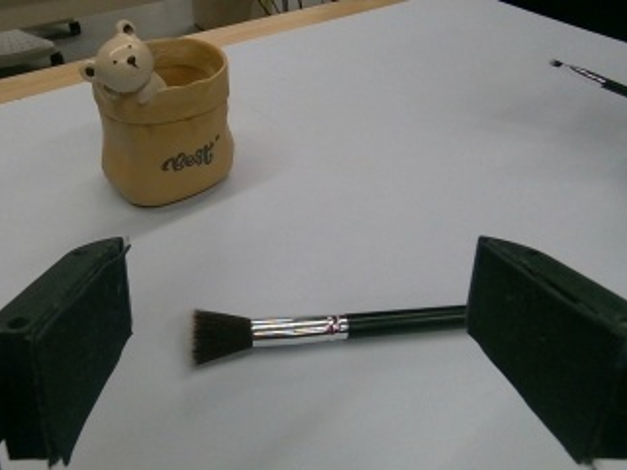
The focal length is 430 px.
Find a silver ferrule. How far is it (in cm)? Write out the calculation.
Position in the image: (277, 331)
Edge pixels: (251, 333), (347, 328)
Apparent size = √((347 - 251)² + (333 - 328)²) = 96 px
Real size ≈ 4.6 cm
Depth = focal length · real size / apparent size = 430 · 4.6 / 96 = 20.6 cm
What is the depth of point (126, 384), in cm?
19.0
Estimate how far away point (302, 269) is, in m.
0.238
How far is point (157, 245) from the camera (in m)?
0.249
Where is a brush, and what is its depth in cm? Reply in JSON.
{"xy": [228, 333], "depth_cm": 19.6}
